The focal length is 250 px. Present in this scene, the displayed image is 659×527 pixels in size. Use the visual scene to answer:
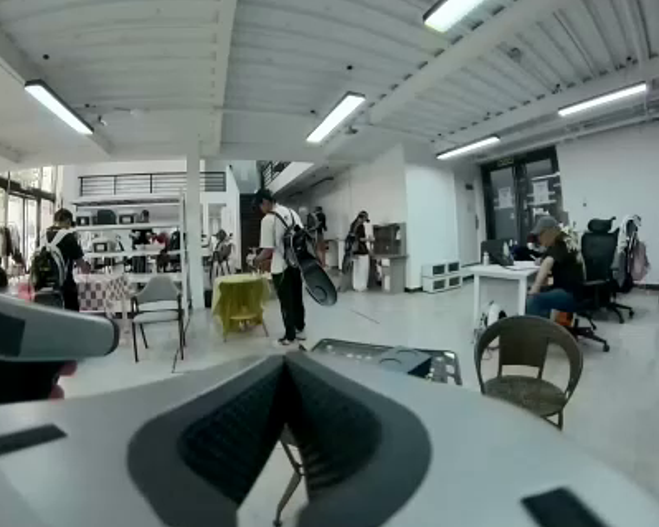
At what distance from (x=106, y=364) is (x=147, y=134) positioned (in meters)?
3.40

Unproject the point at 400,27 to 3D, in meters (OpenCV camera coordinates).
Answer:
(0.724, -2.019, 1.639)

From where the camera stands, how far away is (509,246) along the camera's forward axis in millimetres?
2761

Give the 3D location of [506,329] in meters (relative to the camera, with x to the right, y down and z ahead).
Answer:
(1.003, 0.386, 1.309)

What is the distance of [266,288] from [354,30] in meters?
2.78

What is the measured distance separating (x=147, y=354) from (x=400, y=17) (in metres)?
4.00

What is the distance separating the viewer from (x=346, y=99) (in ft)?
7.22

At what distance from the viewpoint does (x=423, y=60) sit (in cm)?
212.3

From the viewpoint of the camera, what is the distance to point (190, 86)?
2081mm

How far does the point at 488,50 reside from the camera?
1859 mm

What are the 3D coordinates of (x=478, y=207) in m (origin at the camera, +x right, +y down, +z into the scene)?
(3.472, -1.207, 5.438)

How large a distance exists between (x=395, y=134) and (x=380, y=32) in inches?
97.13

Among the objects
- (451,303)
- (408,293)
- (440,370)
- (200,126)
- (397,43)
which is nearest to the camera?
(440,370)

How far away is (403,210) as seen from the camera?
467.6 cm

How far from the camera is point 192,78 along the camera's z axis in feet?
6.37

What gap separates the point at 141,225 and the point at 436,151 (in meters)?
5.61

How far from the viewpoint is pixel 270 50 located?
179.0 cm

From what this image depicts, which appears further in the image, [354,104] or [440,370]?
[354,104]

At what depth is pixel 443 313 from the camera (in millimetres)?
3473

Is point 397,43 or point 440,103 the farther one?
point 440,103

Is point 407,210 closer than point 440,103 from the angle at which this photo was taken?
No

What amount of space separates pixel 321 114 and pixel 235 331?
3215 millimetres

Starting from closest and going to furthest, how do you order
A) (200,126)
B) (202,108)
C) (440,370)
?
1. (440,370)
2. (202,108)
3. (200,126)
